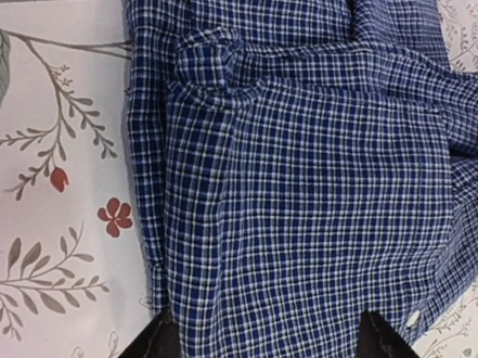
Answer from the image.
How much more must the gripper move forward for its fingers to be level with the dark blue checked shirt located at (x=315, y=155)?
0.102 m
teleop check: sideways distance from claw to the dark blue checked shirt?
0.023 m to the right
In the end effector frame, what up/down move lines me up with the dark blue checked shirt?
0.002 m up
